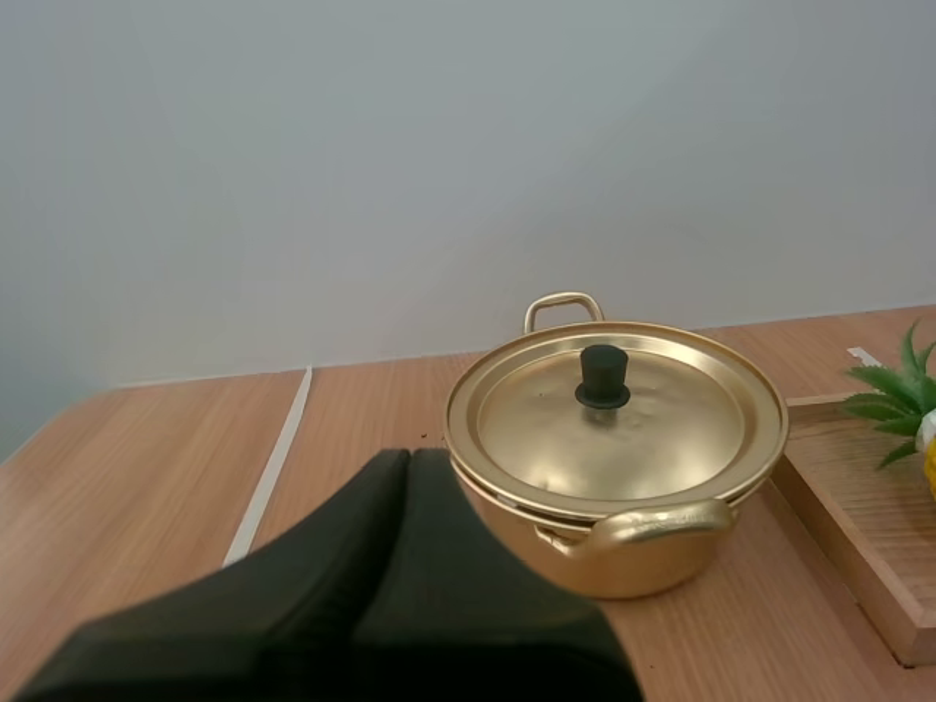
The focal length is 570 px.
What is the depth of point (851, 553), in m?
0.263
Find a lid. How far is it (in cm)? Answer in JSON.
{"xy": [593, 420], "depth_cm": 27.7}
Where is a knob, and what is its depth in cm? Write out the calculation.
Location: (603, 391)
Edge pixels: (602, 344), (602, 408)
Size in the image = 408 − 344 = 64 px
Actual size ≈ 3.2 cm
Distance from the camera = focal length × actual size ÷ size in the image = 570 × 3.2 ÷ 64 = 28.5 cm
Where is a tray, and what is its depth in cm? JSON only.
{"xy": [866, 515], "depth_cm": 29.6}
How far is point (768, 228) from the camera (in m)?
0.467
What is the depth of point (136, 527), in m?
0.352
